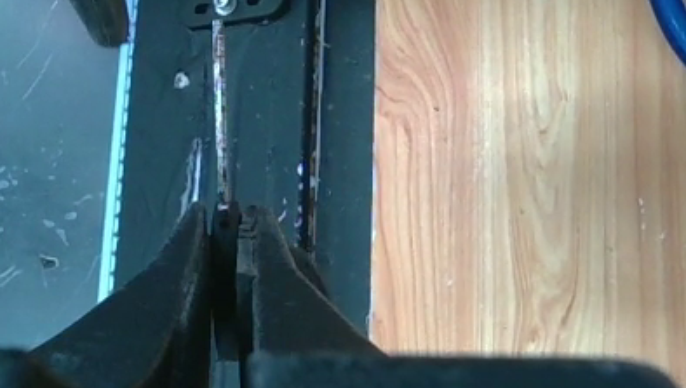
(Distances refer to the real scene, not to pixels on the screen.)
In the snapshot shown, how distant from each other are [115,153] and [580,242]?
0.861ft

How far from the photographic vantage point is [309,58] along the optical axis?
0.398 meters

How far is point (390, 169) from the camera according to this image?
369 millimetres

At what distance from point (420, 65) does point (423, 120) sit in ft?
0.092

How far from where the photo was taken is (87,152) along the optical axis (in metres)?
0.448

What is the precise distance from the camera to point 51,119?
0.465 meters

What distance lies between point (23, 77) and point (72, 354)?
45.7 centimetres

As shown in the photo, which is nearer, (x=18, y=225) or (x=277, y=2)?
(x=277, y=2)

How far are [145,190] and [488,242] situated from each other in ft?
0.643

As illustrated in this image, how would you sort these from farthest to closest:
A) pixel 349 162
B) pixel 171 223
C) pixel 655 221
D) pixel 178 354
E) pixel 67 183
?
1. pixel 67 183
2. pixel 171 223
3. pixel 349 162
4. pixel 655 221
5. pixel 178 354

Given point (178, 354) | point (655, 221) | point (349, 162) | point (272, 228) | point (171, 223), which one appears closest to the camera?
point (178, 354)

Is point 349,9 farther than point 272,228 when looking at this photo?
Yes

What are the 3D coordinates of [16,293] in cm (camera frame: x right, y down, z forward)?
(-20.4, 6.2, 45.6)

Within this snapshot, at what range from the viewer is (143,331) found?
3.32 inches

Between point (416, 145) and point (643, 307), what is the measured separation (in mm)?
118

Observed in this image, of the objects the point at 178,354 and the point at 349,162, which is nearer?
the point at 178,354

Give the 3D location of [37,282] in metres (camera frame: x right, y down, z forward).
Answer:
(-0.188, 0.055, 0.450)

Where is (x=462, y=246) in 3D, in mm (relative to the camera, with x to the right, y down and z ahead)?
(53, 23, 350)

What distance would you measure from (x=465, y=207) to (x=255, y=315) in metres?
0.268

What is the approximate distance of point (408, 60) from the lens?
0.372m

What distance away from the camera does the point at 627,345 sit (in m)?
0.317

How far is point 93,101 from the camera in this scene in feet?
1.483

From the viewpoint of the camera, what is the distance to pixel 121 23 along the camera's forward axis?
0.131 meters
